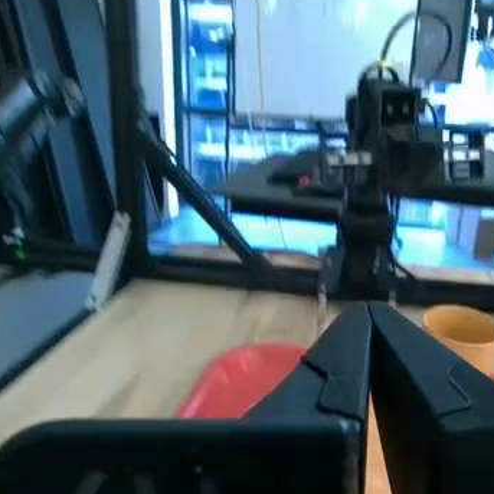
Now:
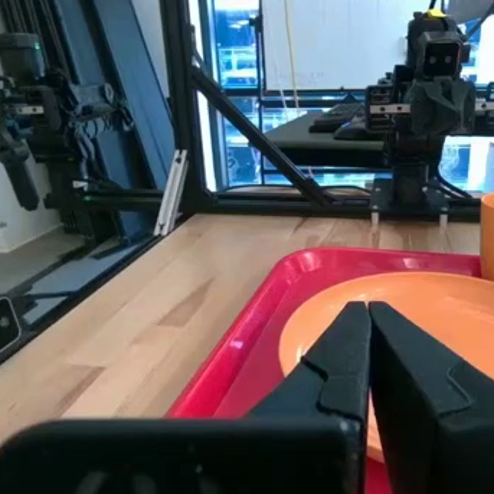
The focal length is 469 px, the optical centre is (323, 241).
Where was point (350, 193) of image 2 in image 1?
[300, 262]
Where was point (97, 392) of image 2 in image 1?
out of view
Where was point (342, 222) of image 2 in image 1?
[288, 300]
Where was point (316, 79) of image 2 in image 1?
[285, 105]
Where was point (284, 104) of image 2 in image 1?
[251, 130]
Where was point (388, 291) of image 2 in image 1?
hidden
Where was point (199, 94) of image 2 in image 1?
[143, 159]
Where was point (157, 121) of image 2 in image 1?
hidden
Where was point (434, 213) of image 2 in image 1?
[382, 297]
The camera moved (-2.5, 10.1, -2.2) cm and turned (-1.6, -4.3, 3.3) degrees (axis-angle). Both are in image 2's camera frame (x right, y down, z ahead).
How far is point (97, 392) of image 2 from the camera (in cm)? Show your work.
Same point in image 1: out of view, so can't triangulate
Depth ≈ 36.3 cm
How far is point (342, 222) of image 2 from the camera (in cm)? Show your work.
Same point in image 1: (288, 300)
Lens distortion: small
With the camera's turn undone = (288, 300) rotated by (1.6, 4.3, -3.3) degrees = (326, 288)
Disparity in y = 288 - 222 = 66 px
Pixels from centre = 288 - 241 = 47 px
Depth = (focal length · move down - pixels from centre · move ahead) / disparity = (469 · 10.1 - 47 · (-2.2)) / 66 = (4736.9 - (-103.4)) / 66 = 4840.3 / 66 = 73.3 cm
